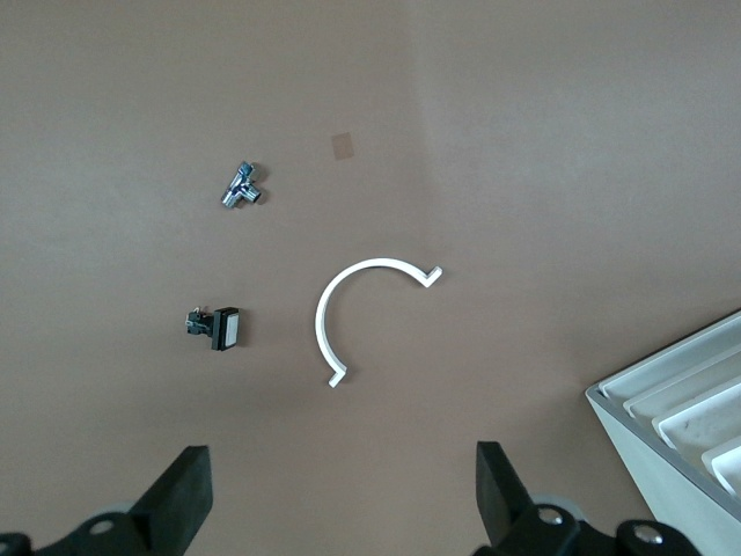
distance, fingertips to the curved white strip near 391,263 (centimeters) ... 39.9
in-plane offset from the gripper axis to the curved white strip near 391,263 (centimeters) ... 3.1 to the right, then 5.2 up
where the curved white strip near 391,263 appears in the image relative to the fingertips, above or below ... above
